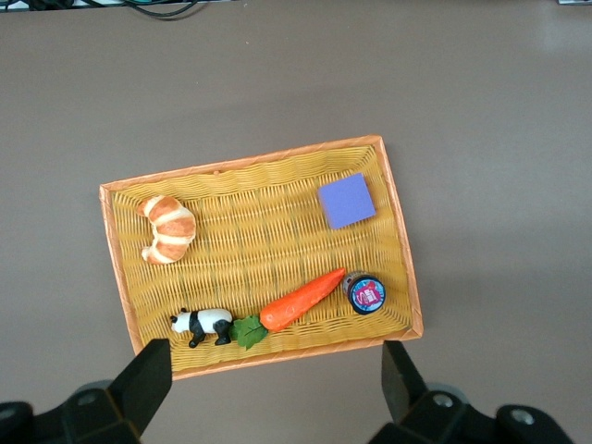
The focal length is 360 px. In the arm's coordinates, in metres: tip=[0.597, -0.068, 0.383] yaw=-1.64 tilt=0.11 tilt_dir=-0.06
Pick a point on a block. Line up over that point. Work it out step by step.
Block: pixel (346, 201)
Spot straight below the gripper: (293, 273)
Offset right in the picture ~ 0.074 m
Offset up in the picture ~ 0.102 m
Picture right, in the arm's axes = (cos(yaw), sin(yaw)) = (cos(-1.64), sin(-1.64)) = (-0.069, -0.998)
Picture up, in the arm's axes = (-sin(yaw), cos(yaw)) = (0.998, -0.069)
Move = offset right * picture right + offset up * picture up = 0.074 * (-0.069, -0.998) + 0.102 * (0.998, -0.069) = (0.097, -0.081) m
Target = tip + move = (0.597, -0.068) + (0.097, -0.081) = (0.694, -0.149) m
Distance to move = sqrt(0.097**2 + (-0.081)**2) = 0.126 m
Lined up before moving (within 0.02 m)? 0.126 >= 0.02, so no
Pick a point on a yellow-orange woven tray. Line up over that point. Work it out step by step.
Yellow-orange woven tray: pixel (265, 240)
Spot straight below the gripper: (293, 273)
Offset right in the picture ~ -0.041 m
Offset up in the picture ~ 0.049 m
Picture right, in the arm's axes = (cos(yaw), sin(yaw)) = (cos(-1.64), sin(-1.64)) = (-0.069, -0.998)
Picture up, in the arm's axes = (-sin(yaw), cos(yaw)) = (0.998, -0.069)
Move = offset right * picture right + offset up * picture up = -0.041 * (-0.069, -0.998) + 0.049 * (0.998, -0.069) = (0.052, 0.038) m
Target = tip + move = (0.597, -0.068) + (0.052, 0.038) = (0.649, -0.030) m
Distance to move = sqrt(0.052**2 + 0.038**2) = 0.064 m
Lined up before moving (within 0.02 m)? 0.064 >= 0.02, so no
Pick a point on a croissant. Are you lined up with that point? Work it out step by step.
Croissant: pixel (171, 219)
Spot straight below the gripper: (293, 273)
Offset right in the picture ~ -0.167 m
Offset up in the picture ~ 0.082 m
Picture right, in the arm's axes = (cos(yaw), sin(yaw)) = (cos(-1.64), sin(-1.64)) = (-0.069, -0.998)
Picture up, in the arm's axes = (-sin(yaw), cos(yaw)) = (0.998, -0.069)
Move = offset right * picture right + offset up * picture up = -0.167 * (-0.069, -0.998) + 0.082 * (0.998, -0.069) = (0.093, 0.161) m
Target = tip + move = (0.597, -0.068) + (0.093, 0.161) = (0.690, 0.093) m
Distance to move = sqrt(0.093**2 + 0.161**2) = 0.186 m
Lined up (within 0.02 m)? 0.186 >= 0.02, so no
